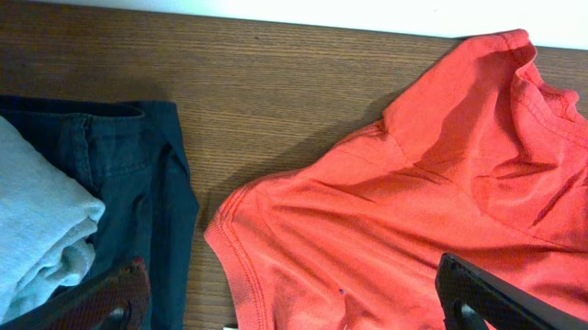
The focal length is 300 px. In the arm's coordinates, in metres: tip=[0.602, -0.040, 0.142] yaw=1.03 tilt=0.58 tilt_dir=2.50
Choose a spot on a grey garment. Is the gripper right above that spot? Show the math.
Grey garment: pixel (51, 212)
Where the gripper would land: (280, 230)
Error right in the image ≈ -0.123 m
Error up in the image ≈ 0.015 m
Image right, in the arm's axes = (cos(yaw), sin(yaw)) = (cos(1.03), sin(1.03)) = (0.515, 0.857)
Image up, in the arm's axes = (-sin(yaw), cos(yaw)) = (-0.857, 0.515)
Move = error right × image right + error up × image up = -0.123 × (0.515, 0.857) + 0.015 × (-0.857, 0.515) = (-0.076, -0.098) m
Target = tip + move = (0.602, -0.040) + (-0.076, -0.098) = (0.526, -0.138) m
Distance to move = √((-0.076)² + (-0.098)²) = 0.124 m
Lined up (within 0.02 m)? 0.124 ≥ 0.02, so no
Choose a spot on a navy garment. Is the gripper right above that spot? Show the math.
Navy garment: pixel (113, 143)
Where the gripper would land: (280, 230)
Error right in the image ≈ -0.108 m
Error up in the image ≈ 0.057 m
Image right, in the arm's axes = (cos(yaw), sin(yaw)) = (cos(1.03), sin(1.03)) = (0.515, 0.857)
Image up, in the arm's axes = (-sin(yaw), cos(yaw)) = (-0.857, 0.515)
Move = error right × image right + error up × image up = -0.108 × (0.515, 0.857) + 0.057 × (-0.857, 0.515) = (-0.104, -0.063) m
Target = tip + move = (0.602, -0.040) + (-0.104, -0.063) = (0.498, -0.103) m
Distance to move = √((-0.104)² + (-0.063)²) = 0.122 m
Lined up (within 0.02 m)? 0.122 ≥ 0.02, so no
